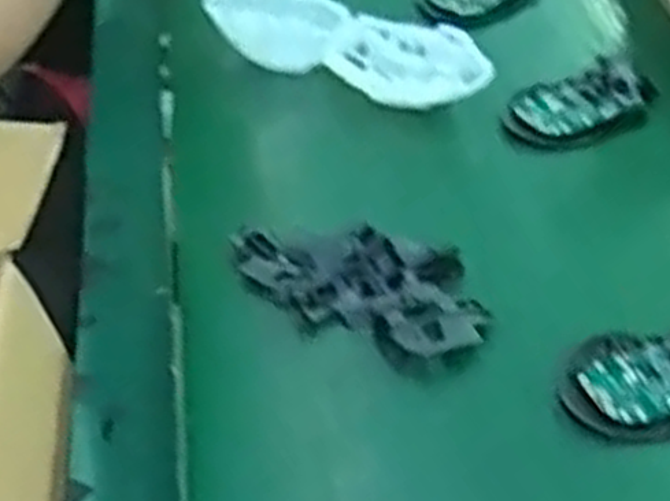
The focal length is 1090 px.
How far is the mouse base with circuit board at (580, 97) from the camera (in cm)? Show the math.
Edge pixels: (510, 137), (647, 78)
True size: about 10.5 cm
Size in pixels = sqrt((647 - 510)^2 + (137 - 78)^2) = 149 px
Depth = focal length * true size / size in pixels = 1090 * 10.5 / 149 = 76.8 cm
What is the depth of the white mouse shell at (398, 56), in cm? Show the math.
Edge pixels: (324, 55), (495, 77)
True size: about 12.2 cm
Size in pixels = sqrt((495 - 324)^2 + (77 - 55)^2) = 172 px
Depth = focal length * true size / size in pixels = 1090 * 12.2 / 172 = 77.3 cm
